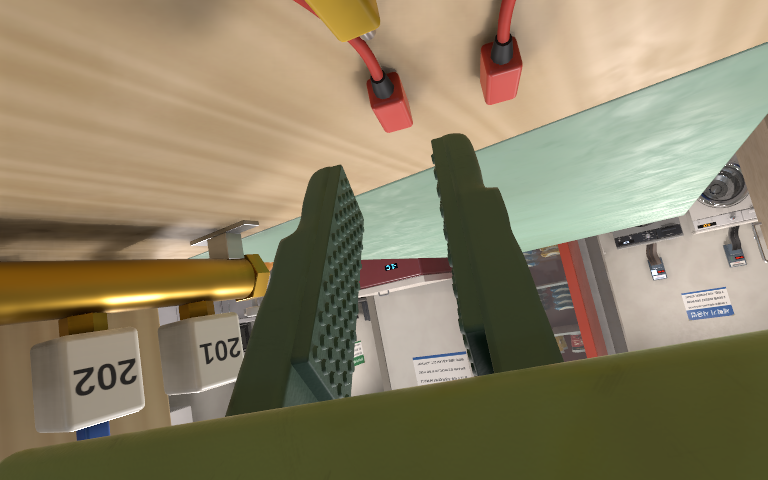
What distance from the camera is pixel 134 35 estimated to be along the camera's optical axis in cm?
11.8

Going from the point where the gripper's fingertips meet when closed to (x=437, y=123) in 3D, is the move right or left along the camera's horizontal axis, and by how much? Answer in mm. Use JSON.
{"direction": "right", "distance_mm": 24}

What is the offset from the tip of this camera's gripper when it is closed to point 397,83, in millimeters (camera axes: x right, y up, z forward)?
(1, 32, 17)

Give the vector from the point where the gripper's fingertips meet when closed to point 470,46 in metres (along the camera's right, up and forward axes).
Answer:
(0.028, 0.044, 0.013)

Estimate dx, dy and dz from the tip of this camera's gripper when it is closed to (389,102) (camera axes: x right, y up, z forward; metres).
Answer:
(-0.002, 0.025, 0.017)

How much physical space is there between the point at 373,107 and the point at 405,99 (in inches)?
0.58

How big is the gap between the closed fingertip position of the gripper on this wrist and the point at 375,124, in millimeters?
70

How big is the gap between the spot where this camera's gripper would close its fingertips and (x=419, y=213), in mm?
303

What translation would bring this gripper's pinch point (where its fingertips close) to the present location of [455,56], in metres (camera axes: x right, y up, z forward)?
(0.023, 0.042, 0.017)

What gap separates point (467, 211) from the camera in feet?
0.299

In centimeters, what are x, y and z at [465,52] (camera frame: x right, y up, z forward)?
(3.0, 7.0, 16.0)

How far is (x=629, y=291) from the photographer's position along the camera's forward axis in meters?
4.992

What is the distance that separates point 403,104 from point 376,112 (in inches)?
0.42

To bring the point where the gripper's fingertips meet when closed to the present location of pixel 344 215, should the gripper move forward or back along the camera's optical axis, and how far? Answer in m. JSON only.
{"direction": "back", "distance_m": 0.027}

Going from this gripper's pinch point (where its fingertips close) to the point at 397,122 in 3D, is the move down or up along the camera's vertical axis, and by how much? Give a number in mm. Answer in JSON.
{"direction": "up", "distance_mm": 22}

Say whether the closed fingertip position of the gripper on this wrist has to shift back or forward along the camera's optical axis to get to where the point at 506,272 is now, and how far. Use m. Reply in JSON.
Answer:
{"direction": "back", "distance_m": 0.069}

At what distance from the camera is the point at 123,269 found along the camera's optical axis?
0.268 meters

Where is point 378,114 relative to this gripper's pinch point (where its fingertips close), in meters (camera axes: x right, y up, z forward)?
(-0.006, 0.022, 0.023)

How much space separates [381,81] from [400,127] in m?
0.034

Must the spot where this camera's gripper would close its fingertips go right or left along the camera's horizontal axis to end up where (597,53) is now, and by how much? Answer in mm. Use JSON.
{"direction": "right", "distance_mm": 86}
